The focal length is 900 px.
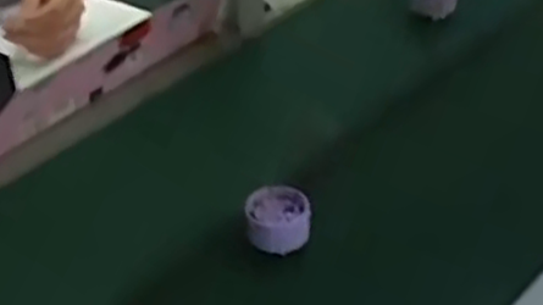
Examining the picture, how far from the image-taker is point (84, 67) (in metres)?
0.811

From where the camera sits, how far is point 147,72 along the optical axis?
896 mm

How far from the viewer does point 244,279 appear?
2.163 feet

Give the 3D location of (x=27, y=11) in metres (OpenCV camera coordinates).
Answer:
(-0.255, -0.147, 0.915)

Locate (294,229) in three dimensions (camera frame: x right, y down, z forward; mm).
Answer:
(16, 56, 659)

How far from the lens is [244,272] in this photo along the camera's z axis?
659mm

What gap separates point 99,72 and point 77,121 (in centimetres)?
5.2

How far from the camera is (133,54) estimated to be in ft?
2.817

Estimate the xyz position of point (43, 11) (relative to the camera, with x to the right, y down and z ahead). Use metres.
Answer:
(-0.230, -0.142, 0.884)

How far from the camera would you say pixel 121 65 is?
850 millimetres

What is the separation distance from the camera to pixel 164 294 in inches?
26.11

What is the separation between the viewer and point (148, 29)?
2.811ft

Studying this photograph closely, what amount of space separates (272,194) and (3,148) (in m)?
0.242

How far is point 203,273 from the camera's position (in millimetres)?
660
